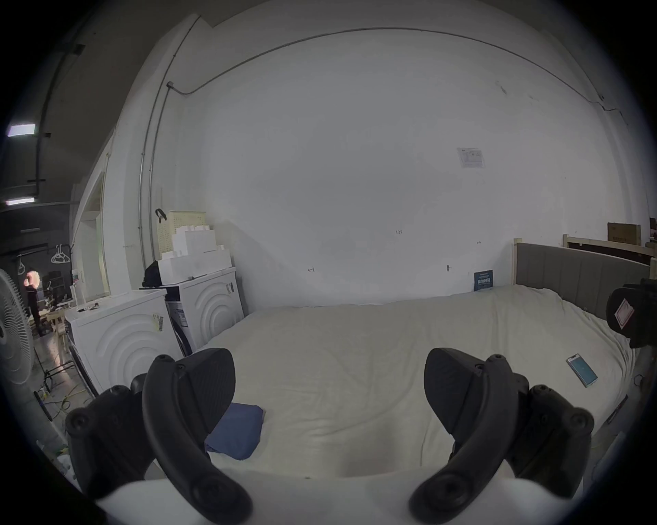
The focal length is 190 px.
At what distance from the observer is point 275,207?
140.1 centimetres

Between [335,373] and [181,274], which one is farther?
[181,274]

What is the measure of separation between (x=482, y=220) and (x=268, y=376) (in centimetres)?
160.3

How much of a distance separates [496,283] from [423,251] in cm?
70.2

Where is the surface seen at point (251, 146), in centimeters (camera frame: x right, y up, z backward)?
(-65.1, 98.7, -136.8)

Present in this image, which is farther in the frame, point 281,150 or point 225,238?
point 225,238

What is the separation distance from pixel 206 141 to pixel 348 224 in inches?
65.64

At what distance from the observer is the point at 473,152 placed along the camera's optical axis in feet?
3.433

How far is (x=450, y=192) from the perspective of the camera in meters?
1.141

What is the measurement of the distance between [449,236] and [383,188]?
57.1 centimetres

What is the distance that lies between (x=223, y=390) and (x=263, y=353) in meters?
0.811

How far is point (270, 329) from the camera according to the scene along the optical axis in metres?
1.012

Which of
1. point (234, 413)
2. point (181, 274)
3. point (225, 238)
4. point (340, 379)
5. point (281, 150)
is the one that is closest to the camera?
point (234, 413)

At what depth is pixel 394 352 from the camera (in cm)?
67.2

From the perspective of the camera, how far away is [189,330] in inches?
35.03

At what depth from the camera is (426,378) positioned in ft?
0.281

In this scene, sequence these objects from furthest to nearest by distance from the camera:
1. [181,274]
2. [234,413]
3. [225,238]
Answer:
[225,238], [181,274], [234,413]

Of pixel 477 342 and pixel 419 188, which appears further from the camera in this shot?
pixel 419 188

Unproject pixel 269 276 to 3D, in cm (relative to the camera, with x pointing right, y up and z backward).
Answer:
(-46.2, -9.9, -148.2)

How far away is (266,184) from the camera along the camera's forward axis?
1390 mm

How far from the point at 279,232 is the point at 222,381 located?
141.3cm

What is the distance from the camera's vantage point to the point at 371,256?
1310 millimetres

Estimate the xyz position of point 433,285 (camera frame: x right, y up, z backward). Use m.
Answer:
(0.737, -0.154, -1.247)
